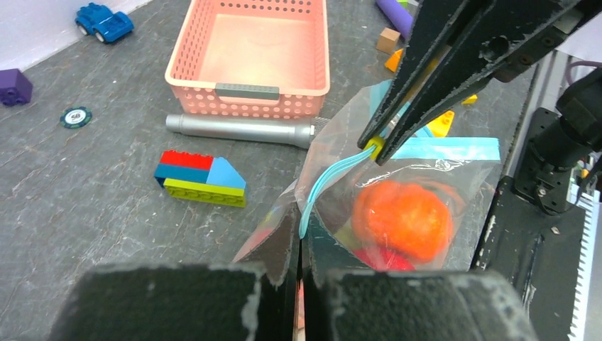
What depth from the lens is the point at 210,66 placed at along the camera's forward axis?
1.676ft

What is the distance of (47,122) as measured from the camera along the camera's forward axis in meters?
0.43

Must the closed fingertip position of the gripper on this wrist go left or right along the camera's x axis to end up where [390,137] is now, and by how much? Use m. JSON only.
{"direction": "right", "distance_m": 0.046}

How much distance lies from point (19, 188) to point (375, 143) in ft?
1.47

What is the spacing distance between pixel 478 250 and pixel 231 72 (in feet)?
1.48

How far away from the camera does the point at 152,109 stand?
459 millimetres

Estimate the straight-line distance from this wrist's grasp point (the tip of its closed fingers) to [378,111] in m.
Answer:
0.06

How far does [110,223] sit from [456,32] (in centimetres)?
39.8

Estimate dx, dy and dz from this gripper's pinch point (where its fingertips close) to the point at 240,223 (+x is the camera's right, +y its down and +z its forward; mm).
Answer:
(-79, 45, 229)

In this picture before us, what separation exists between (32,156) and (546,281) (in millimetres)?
671

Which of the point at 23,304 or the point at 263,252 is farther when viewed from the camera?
the point at 23,304

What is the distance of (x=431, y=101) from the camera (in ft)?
0.46

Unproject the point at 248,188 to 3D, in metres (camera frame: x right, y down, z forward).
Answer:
(-0.076, 0.023, 0.404)

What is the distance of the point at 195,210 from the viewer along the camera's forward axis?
38.2cm

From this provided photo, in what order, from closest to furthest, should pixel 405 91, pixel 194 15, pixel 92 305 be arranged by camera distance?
pixel 92 305 → pixel 405 91 → pixel 194 15

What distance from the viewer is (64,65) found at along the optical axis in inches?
19.30

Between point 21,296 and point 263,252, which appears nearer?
point 263,252

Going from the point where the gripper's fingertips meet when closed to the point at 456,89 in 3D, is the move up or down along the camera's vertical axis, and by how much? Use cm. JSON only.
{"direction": "up", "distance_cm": 5.4}

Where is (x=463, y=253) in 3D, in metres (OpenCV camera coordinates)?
(0.197, 0.103, 0.383)

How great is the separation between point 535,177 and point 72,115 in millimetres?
671

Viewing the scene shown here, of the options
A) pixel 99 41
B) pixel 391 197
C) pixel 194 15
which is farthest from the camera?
pixel 99 41

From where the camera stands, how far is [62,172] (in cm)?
39.2

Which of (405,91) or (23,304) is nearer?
(405,91)

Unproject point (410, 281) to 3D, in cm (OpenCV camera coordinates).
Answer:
(1.2, 1.2, 3.4)

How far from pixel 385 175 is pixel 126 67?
48.7cm

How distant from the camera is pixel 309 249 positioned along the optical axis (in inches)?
3.66

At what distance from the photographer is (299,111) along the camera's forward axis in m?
0.43
